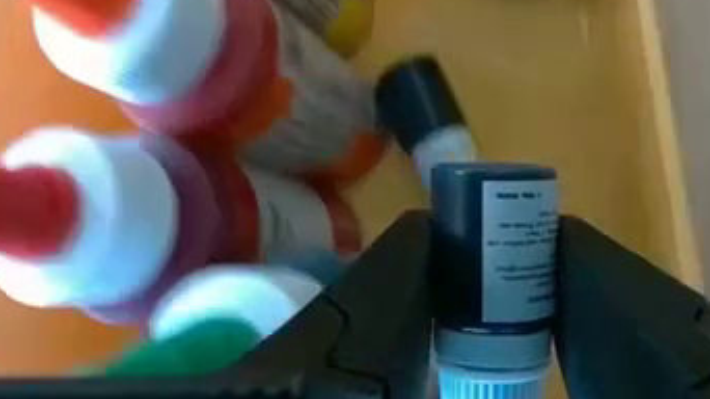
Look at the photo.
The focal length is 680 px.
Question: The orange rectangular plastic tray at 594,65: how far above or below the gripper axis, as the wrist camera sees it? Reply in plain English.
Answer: A correction of 0.4in up.

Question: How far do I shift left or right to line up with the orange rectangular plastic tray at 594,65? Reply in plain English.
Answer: 1.2in right, approximately.

